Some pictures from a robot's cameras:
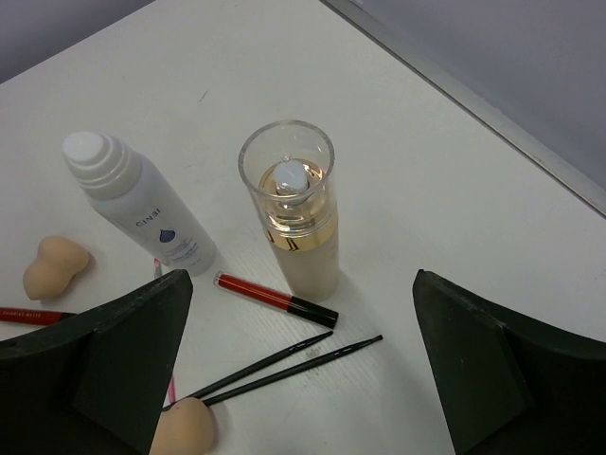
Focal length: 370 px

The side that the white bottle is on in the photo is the left.
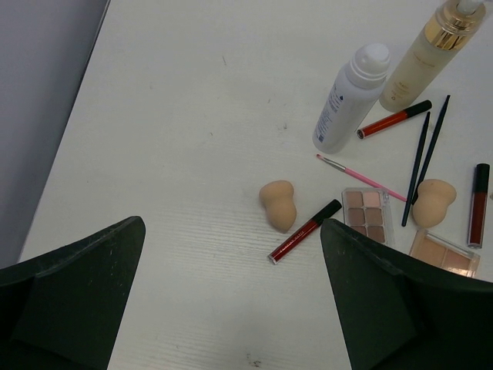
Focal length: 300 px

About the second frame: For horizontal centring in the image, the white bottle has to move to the left.
